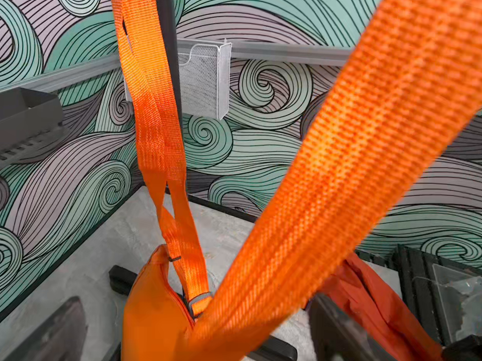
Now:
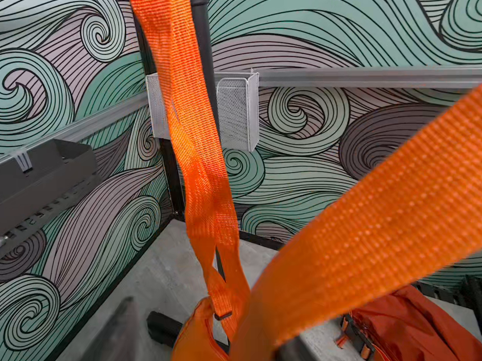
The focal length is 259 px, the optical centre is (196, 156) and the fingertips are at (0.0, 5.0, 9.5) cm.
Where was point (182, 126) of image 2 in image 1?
[135, 58]
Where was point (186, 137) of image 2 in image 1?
[138, 67]
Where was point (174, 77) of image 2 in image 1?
[129, 4]
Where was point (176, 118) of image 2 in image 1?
[130, 49]
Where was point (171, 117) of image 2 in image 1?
[125, 47]
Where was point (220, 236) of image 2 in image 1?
[170, 172]
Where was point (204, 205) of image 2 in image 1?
[154, 137]
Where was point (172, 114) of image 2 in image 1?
[126, 44]
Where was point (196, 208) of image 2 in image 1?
[147, 140]
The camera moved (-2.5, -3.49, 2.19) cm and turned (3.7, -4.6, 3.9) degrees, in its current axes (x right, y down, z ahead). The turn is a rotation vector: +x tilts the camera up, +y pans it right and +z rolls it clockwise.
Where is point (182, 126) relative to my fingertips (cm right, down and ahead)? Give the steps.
Match in image 1: (135, 58)
Lens distortion: small, but non-square pixels can throw off triangulation
Depth: about 16.3 cm
Right of the camera = (x - centre x) * depth / focal length = (182 - 196) * 16.3 / 259 = -0.9 cm
Down from the camera = (y - centre y) * depth / focal length = (126 - 156) * 16.3 / 259 = -1.9 cm
Offset = (right, down, depth) - fingertips = (-0.9, -1.9, 16.3) - (0.0, 5.0, 9.5) = (-0.9, -6.9, 6.8) cm
Would the fingertips close on that exact spot? no
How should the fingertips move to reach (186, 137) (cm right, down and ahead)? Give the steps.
Match in image 1: (138, 67)
Lens distortion: small, but non-square pixels can throw off triangulation
Depth: about 16.5 cm
Right of the camera = (x - centre x) * depth / focal length = (186 - 196) * 16.5 / 259 = -0.6 cm
Down from the camera = (y - centre y) * depth / focal length = (137 - 156) * 16.5 / 259 = -1.2 cm
Offset = (right, down, depth) - fingertips = (-0.6, -1.2, 16.5) - (0.0, 5.0, 9.5) = (-0.6, -6.2, 7.0) cm
Would the fingertips close on that exact spot? no
